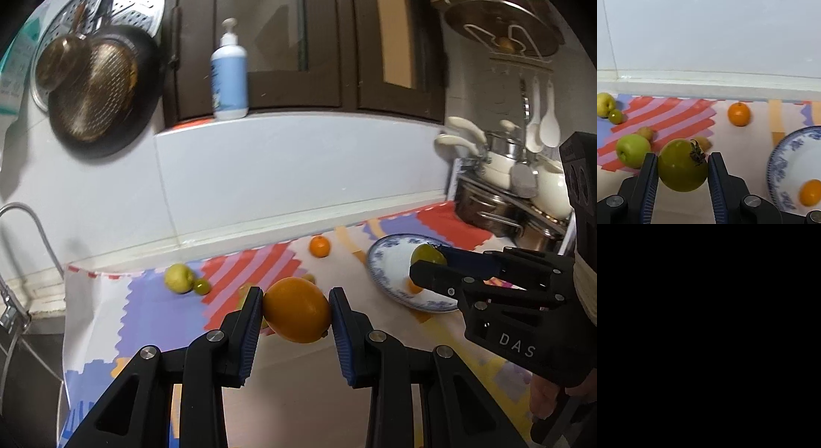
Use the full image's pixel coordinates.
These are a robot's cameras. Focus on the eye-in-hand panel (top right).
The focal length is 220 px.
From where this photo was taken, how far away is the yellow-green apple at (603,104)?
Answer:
The estimated depth of the yellow-green apple at (603,104) from the camera is 39.7 centimeters.
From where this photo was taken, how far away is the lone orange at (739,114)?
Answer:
The estimated depth of the lone orange at (739,114) from the camera is 35.7 centimeters.
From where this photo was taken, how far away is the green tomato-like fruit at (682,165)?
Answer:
The estimated depth of the green tomato-like fruit at (682,165) from the camera is 10.5 centimeters.
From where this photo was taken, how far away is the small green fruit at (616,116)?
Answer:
The estimated depth of the small green fruit at (616,116) from the camera is 39.0 centimeters.
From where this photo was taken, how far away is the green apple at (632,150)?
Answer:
The estimated depth of the green apple at (632,150) from the camera is 28.7 centimeters.
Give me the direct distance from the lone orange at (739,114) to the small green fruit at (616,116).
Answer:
The 3D distance between the lone orange at (739,114) and the small green fruit at (616,116) comes to 21.5 centimeters.
